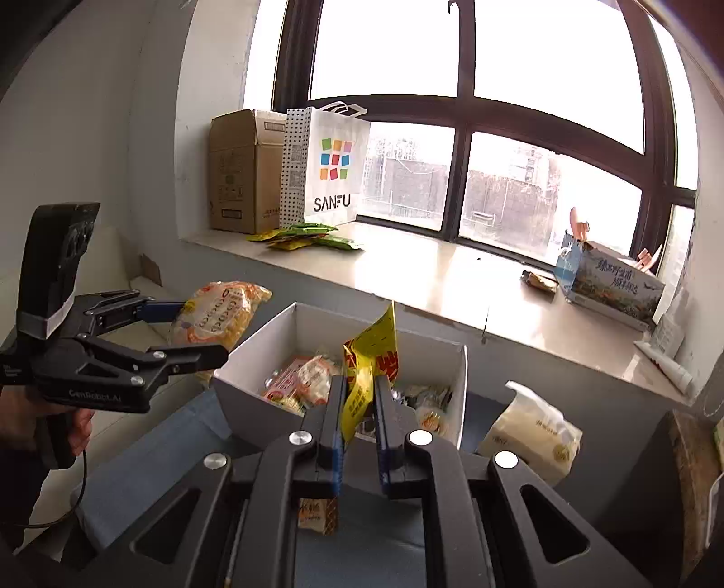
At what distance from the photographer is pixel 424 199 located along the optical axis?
3.041 ft

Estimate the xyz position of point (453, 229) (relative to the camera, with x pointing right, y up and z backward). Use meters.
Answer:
(0.335, 0.291, -0.895)

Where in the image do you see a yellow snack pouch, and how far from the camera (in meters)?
[369,362], 0.126 meters

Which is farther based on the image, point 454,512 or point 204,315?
point 204,315

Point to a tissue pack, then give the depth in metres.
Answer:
(534,430), 0.290 metres

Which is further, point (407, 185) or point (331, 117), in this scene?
point (407, 185)

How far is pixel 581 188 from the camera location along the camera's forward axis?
622mm

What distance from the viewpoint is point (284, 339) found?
17.92 inches

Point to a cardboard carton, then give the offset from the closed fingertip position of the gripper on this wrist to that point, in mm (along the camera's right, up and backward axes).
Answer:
(245,172), offset (-330, 450, -568)

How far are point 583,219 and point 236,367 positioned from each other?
96.3 centimetres

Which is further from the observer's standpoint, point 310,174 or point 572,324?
point 310,174

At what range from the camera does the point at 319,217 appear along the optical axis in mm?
853

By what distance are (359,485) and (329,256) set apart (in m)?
0.503

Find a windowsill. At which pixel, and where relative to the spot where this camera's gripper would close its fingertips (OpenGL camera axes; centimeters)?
(430,272), offset (16.8, 13.0, -49.0)

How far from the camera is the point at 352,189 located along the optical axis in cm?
95.4

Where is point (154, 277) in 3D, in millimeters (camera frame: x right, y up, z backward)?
(-904, 160, -997)

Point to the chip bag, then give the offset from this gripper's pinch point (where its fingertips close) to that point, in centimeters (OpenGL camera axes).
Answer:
(217,312), offset (-10.2, 3.7, -5.6)

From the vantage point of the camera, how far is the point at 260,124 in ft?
2.070

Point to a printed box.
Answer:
(611, 285)

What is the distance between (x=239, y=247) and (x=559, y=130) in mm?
1044

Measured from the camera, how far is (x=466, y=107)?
0.684 metres

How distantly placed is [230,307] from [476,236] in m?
0.913

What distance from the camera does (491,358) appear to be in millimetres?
425
